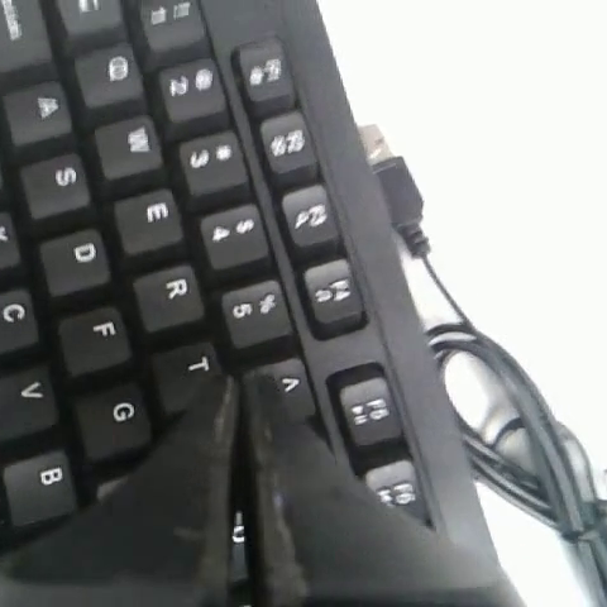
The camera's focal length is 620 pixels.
Suppose you drive the end effector forward by 10 cm. Would you still come up short of the USB plug at (392, 177)? Return a boolean.
False
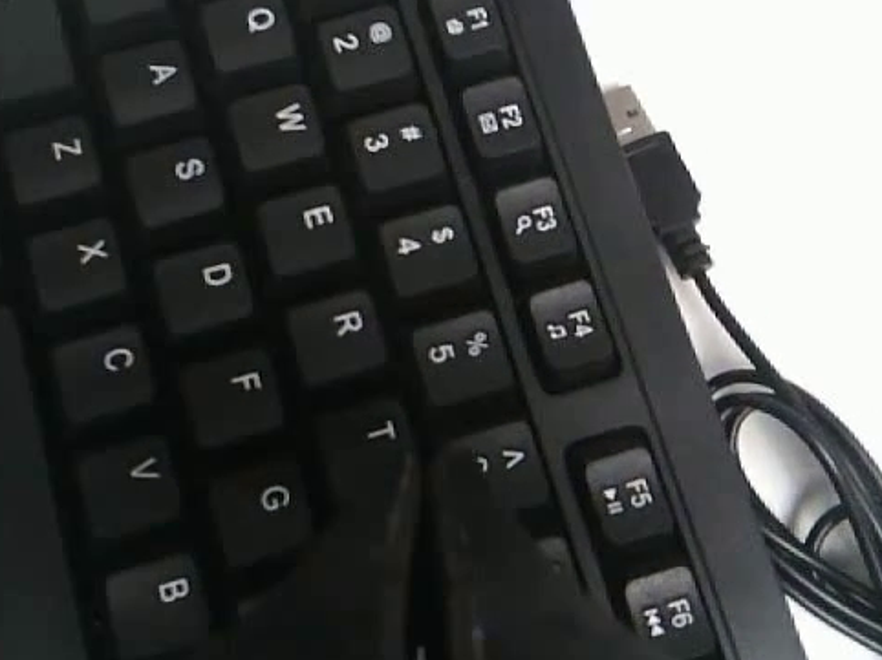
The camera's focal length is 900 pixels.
Suppose you drive the end effector forward by 11 cm. Would you still come up short of the loose USB plug? Return a boolean.
False
